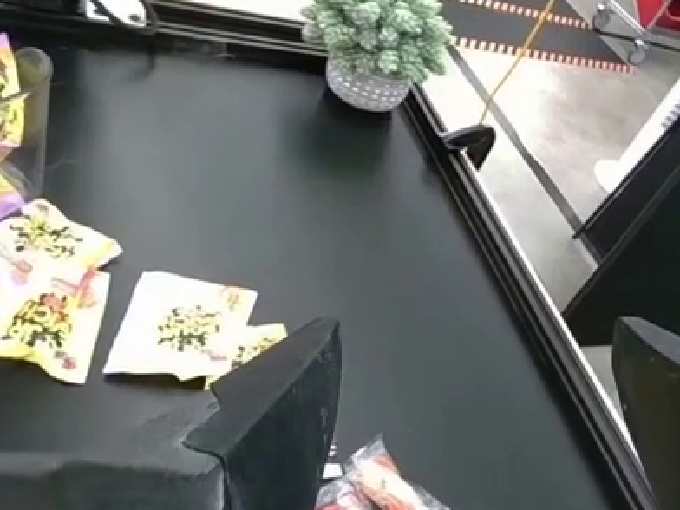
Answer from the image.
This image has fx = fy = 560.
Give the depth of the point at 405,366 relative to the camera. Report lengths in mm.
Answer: 417
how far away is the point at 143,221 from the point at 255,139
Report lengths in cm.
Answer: 15.1
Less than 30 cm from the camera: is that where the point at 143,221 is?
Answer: No
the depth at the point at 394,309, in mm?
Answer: 453
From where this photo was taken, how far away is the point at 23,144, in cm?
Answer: 39.4
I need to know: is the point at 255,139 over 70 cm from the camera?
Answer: No
